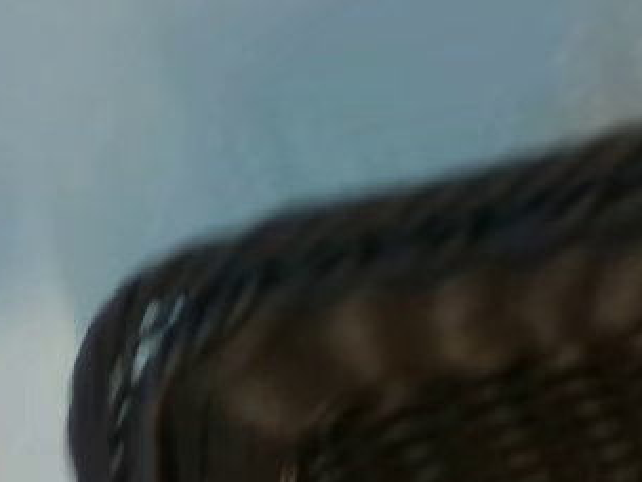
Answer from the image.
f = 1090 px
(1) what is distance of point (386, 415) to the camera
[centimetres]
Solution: 24.0
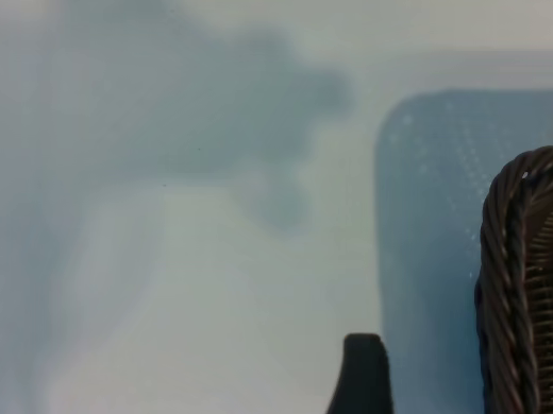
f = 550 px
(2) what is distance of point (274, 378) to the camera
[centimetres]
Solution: 25.4
